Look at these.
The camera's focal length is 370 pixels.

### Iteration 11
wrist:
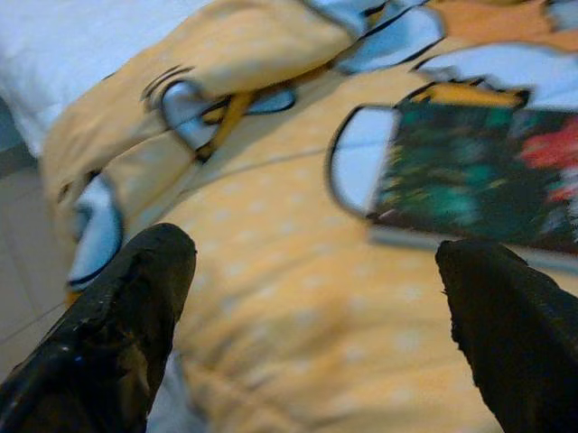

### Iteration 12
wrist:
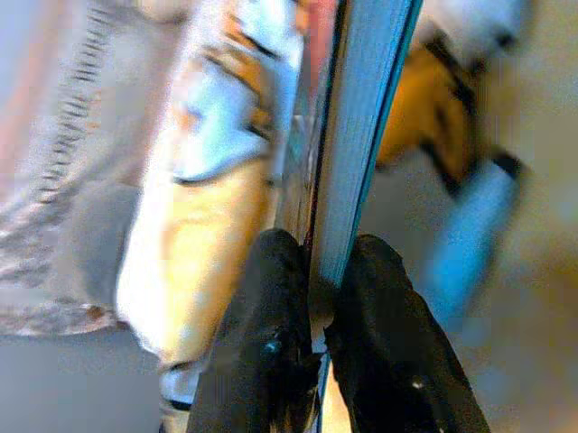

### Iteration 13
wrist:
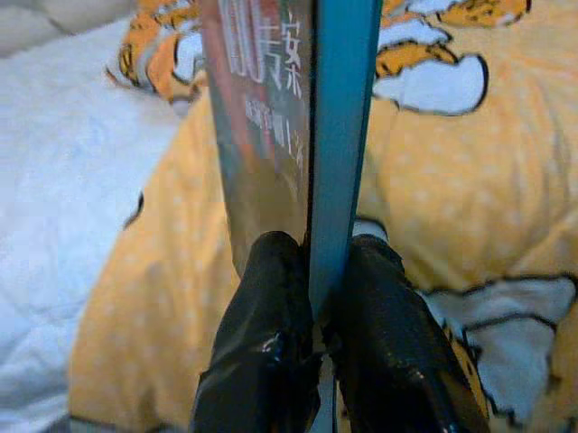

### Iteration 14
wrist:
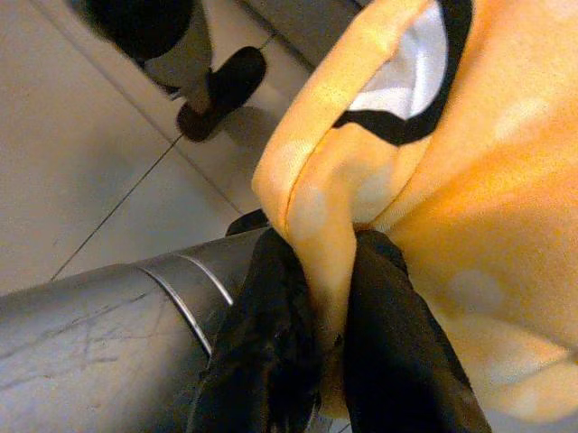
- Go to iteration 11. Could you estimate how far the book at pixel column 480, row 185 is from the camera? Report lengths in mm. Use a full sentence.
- The book at pixel column 480, row 185 has a depth from the camera of 229 millimetres.
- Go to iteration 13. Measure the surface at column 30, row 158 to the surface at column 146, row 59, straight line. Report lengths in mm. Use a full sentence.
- A straight line from the surface at column 30, row 158 to the surface at column 146, row 59 would be 223 millimetres long.
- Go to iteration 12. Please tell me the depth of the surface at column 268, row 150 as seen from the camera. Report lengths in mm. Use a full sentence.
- Looking through the camera, the surface at column 268, row 150 is about 316 millimetres away.
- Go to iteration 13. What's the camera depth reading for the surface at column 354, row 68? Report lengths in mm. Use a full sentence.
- The surface at column 354, row 68 sits 61 millimetres from the camera.
